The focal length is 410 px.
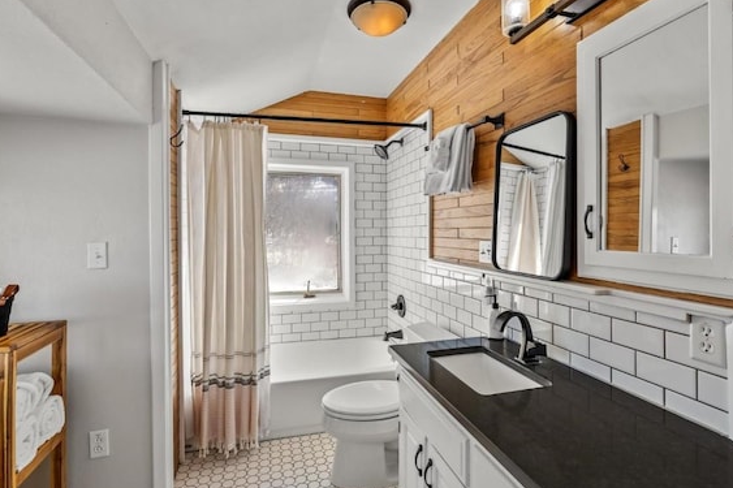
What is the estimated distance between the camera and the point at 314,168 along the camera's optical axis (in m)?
3.41

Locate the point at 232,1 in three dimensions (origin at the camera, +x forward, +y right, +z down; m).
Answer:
(1.68, -0.57, -1.02)

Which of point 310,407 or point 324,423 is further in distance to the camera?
point 310,407

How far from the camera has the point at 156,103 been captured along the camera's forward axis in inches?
76.3

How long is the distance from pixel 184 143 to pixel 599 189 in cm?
229

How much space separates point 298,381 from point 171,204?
141cm

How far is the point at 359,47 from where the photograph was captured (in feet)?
8.36

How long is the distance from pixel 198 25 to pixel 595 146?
5.53ft

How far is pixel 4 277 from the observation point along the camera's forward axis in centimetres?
182

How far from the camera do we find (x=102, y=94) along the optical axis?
1.52m

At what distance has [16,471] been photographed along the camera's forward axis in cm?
145

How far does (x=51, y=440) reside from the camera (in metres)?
1.74

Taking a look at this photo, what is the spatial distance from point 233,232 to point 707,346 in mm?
2270

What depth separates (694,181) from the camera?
1.04 meters

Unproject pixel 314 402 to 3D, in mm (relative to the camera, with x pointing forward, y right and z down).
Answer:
(2810, -356, 1084)

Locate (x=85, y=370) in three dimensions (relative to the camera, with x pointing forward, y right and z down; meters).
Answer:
(1.92, -1.32, 0.59)

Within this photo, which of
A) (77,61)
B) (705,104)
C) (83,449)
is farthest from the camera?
(83,449)

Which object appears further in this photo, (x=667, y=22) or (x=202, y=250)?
(x=202, y=250)

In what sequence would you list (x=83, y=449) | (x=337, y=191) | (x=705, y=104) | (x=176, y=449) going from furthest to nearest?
1. (x=337, y=191)
2. (x=176, y=449)
3. (x=83, y=449)
4. (x=705, y=104)

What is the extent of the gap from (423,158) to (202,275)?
163 cm

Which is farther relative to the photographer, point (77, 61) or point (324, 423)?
point (324, 423)

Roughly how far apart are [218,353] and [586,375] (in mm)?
2022

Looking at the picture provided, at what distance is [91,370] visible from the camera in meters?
1.93
